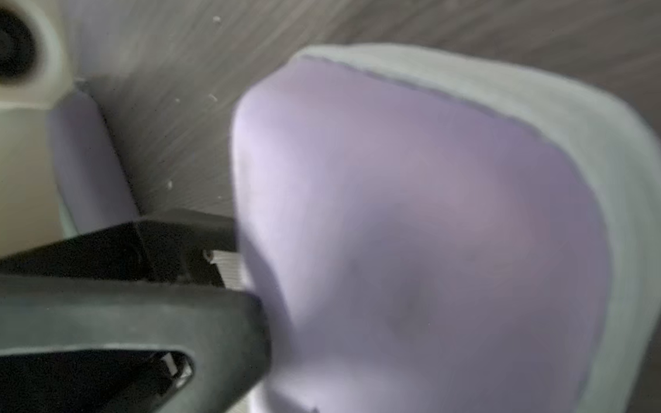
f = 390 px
What depth would a depth sensor at the camera report for the spot at (658,364) (cm)? Digits only.
6.8

Need the farther of the spot at (90,116) and the spot at (8,196) from the camera.
spot at (90,116)

If you measured from the camera, would the spot at (220,41) or the spot at (516,6) be closer?
spot at (516,6)

I'm wondering how far the spot at (658,364) is from the spot at (90,116). (Unit: cm) Digits only.
34.6

For this image, is the spot at (633,105) less than 3cm away from the camera?
no

